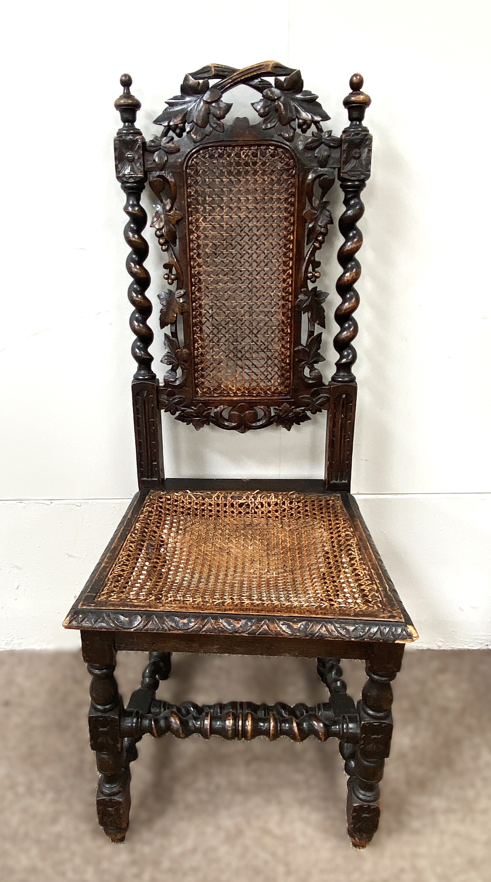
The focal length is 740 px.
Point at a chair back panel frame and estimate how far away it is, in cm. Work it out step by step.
Pixel: (305, 263)
Endpoints: (245, 69), (245, 428)
Span in pixels = 428 − 69 = 359 px
Actual span ≈ 58.2 cm
Depth = focal length × actual span ÷ span in pixels = 740 × 58.2 ÷ 359 = 120.0 cm
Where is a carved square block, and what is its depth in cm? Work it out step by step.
Pixel: (375, 736)
Endpoints: (359, 705), (380, 758)
Span in pixels = √((380 − 359)² + (758 − 705)²) = 57 px
Actual span ≈ 8.5 cm
Depth = focal length × actual span ÷ span in pixels = 740 × 8.5 ÷ 57 = 110.4 cm
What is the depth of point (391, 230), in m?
1.26
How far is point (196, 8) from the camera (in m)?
1.16
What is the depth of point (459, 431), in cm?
139.3
